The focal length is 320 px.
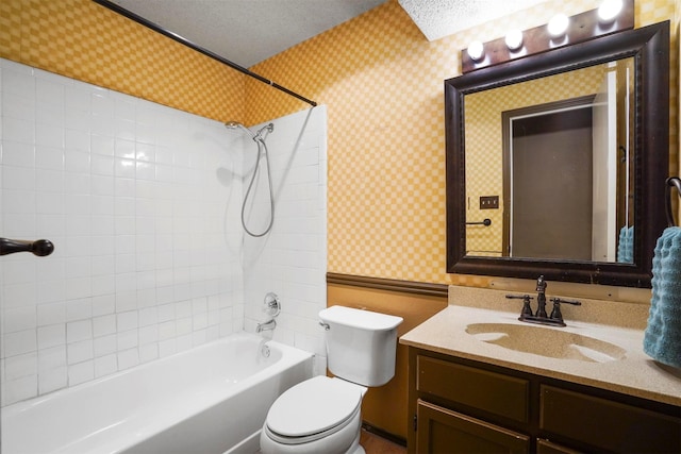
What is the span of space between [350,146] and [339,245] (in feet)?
2.09

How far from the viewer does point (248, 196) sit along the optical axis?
2.63 metres

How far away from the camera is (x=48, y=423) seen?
5.24 feet

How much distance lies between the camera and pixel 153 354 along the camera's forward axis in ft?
6.91

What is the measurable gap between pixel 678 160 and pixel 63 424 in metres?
2.99

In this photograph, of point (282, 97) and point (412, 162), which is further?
point (282, 97)

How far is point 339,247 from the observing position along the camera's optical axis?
2102 mm

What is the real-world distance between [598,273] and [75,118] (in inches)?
106

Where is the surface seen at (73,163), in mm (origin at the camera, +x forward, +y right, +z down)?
(1779, -1472, -352)

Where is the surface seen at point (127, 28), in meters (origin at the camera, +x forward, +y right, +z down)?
(2.02, -1.34, -1.25)

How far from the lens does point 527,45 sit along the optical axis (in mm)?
1469

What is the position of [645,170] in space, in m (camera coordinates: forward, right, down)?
(1.24, 1.17, -0.22)

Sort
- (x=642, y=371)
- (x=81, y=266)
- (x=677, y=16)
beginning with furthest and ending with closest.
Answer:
(x=81, y=266) > (x=677, y=16) > (x=642, y=371)

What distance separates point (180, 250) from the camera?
2.27 m

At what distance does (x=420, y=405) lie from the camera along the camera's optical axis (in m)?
1.20

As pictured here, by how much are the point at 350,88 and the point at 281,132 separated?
2.08 ft

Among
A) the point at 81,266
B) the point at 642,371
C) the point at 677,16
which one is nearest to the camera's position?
the point at 642,371

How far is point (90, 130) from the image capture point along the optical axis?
72.6 inches

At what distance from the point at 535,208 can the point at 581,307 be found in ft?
1.51

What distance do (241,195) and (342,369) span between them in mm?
1607

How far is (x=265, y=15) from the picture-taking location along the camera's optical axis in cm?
200

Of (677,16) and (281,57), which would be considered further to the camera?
(281,57)

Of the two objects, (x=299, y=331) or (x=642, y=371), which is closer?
(x=642, y=371)
